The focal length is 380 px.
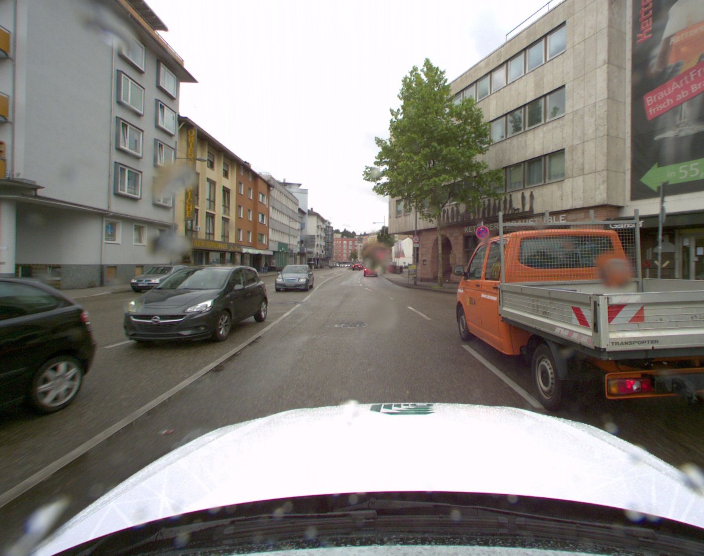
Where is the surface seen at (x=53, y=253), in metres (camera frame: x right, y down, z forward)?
(-15.70, -1.39, 22.60)

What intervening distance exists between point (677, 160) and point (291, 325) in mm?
16891

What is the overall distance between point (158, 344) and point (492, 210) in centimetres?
2127

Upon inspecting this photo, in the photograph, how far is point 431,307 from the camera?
39.1 ft

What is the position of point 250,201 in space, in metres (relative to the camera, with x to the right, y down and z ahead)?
(-12.65, -9.76, 50.50)

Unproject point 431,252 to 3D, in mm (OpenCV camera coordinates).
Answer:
(6801, -2146, 31452)

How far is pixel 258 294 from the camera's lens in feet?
32.1

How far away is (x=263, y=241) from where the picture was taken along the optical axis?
2219 inches

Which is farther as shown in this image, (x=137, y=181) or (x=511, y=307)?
(x=137, y=181)

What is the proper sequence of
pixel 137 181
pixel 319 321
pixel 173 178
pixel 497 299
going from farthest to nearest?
1. pixel 173 178
2. pixel 137 181
3. pixel 319 321
4. pixel 497 299

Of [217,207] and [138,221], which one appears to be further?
[217,207]

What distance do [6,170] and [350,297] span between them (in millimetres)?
15951

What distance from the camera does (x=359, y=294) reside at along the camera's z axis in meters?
18.0

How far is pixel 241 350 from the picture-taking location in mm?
6822

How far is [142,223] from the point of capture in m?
27.9

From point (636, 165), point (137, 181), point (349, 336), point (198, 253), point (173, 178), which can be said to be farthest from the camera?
point (198, 253)

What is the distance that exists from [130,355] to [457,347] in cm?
553

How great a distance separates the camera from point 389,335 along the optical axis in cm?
780

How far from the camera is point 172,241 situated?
2823cm

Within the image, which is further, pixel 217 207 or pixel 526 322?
pixel 217 207

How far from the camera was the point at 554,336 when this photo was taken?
342 cm

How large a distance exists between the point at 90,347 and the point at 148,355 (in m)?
2.21

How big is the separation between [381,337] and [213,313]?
315 centimetres
